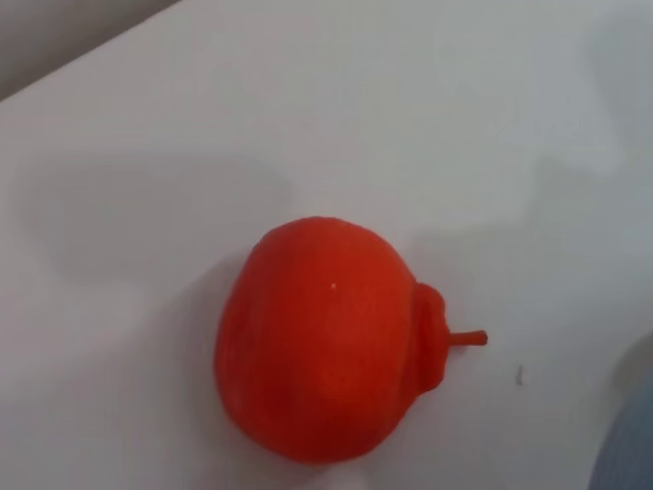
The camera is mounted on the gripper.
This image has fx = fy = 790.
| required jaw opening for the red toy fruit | 3 inches |
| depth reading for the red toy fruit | 10 inches |
